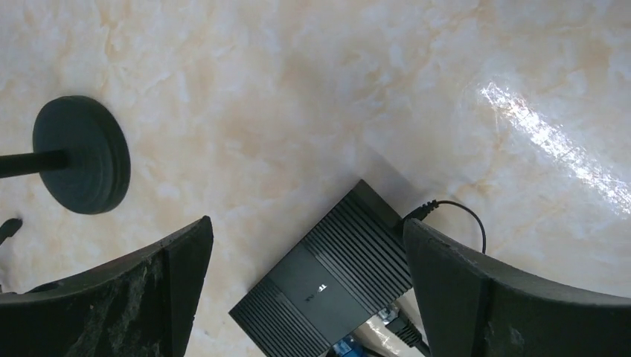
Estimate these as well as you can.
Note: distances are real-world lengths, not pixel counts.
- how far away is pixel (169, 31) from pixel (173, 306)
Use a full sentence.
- The actual distance between pixel (173, 306) and pixel (169, 31) is close to 8.5 in.
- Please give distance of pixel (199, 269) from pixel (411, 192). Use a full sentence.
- The distance of pixel (199, 269) from pixel (411, 192) is about 5.2 in.
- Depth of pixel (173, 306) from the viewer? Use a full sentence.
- The distance from the camera to pixel (173, 306) is 4.2 in.
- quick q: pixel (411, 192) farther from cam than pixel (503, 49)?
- yes
